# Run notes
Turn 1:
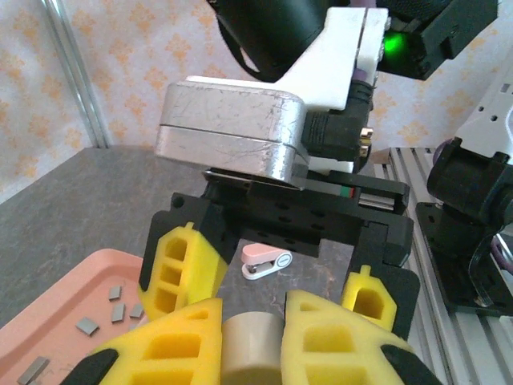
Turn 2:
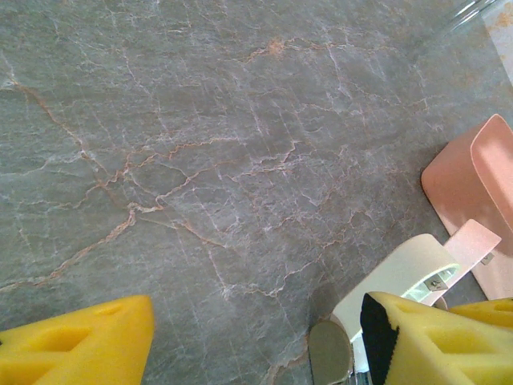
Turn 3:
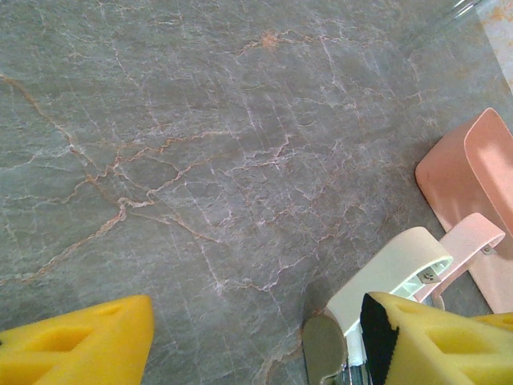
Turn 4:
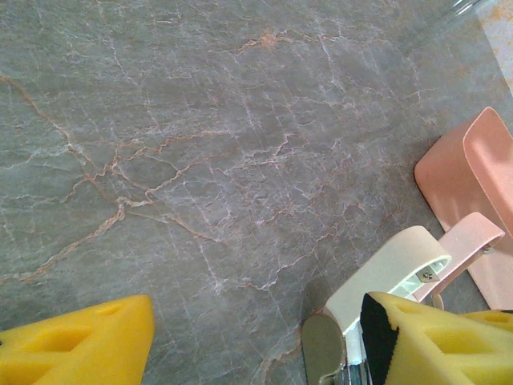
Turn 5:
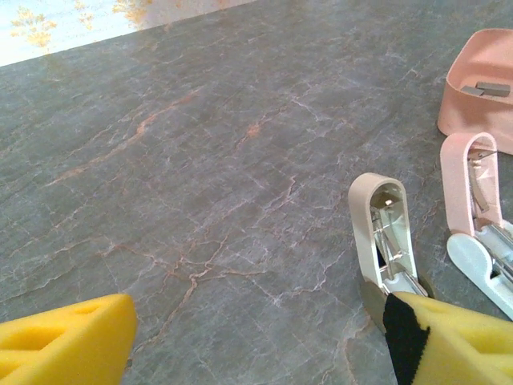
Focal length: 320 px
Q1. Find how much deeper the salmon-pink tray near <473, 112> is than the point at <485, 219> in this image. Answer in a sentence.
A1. The salmon-pink tray near <473, 112> is farther from the camera than the point at <485, 219> by 5.8 cm.

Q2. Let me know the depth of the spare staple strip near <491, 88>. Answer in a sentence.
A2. Along the camera's viewing axis, the spare staple strip near <491, 88> is 29.2 cm out.

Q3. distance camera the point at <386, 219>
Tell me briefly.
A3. The point at <386, 219> is at a depth of 14.8 cm.

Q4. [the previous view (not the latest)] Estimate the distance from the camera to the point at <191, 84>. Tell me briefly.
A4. The scene depth at the point at <191, 84> is 16.6 cm.

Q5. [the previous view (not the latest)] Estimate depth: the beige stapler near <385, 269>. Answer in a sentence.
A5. The camera sees the beige stapler near <385, 269> at a depth of 12.1 cm.

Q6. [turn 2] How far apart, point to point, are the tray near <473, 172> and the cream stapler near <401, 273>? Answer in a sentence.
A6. The direct distance between the tray near <473, 172> and the cream stapler near <401, 273> works out to 15.5 cm.

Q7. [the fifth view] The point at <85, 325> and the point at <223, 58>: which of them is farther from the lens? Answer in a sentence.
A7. Comparing the point at <223, 58> and the point at <85, 325>, the more distant object is the point at <223, 58>.

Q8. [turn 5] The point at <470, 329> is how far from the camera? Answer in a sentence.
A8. The point at <470, 329> appears at a camera distance of 6.9 cm.

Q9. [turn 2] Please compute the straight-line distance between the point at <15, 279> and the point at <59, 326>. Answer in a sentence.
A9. The segment joining the point at <15, 279> and the point at <59, 326> has a length of 4.4 cm.

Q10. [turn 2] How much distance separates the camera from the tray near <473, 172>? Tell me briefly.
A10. The scene depth at the tray near <473, 172> is 22.5 cm.

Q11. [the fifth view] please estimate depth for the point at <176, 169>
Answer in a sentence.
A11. The point at <176, 169> appears at a camera distance of 26.7 cm.

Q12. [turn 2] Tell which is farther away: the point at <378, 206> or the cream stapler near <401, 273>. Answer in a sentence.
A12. From the camera's viewpoint, the farther of the point at <378, 206> and the cream stapler near <401, 273> is the point at <378, 206>.

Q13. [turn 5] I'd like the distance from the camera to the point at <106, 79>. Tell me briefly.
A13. The point at <106, 79> is at a depth of 39.6 cm.

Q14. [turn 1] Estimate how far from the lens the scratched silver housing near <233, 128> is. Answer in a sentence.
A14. The distance from the camera to the scratched silver housing near <233, 128> is 8.5 cm.

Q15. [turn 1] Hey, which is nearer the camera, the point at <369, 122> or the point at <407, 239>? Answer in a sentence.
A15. When the point at <369, 122> and the point at <407, 239> are compared by distance to the camera, the closer is the point at <407, 239>.

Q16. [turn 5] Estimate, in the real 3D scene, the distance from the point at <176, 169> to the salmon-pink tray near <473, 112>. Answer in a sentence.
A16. The real-world distance between the point at <176, 169> and the salmon-pink tray near <473, 112> is approximately 23.6 cm.

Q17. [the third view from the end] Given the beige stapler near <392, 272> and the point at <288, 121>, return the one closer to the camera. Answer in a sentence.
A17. From the camera's viewpoint, the closer of the beige stapler near <392, 272> and the point at <288, 121> is the beige stapler near <392, 272>.

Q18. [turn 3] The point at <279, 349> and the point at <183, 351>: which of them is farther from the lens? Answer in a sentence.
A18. Comparing how far the point at <279, 349> and the point at <183, 351> are from the camera, the farther is the point at <279, 349>.

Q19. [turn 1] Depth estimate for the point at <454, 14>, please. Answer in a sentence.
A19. Measured from the camera, the point at <454, 14> is 16.3 cm away.

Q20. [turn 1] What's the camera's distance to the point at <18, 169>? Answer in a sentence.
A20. The point at <18, 169> has a depth from the camera of 64.4 cm.

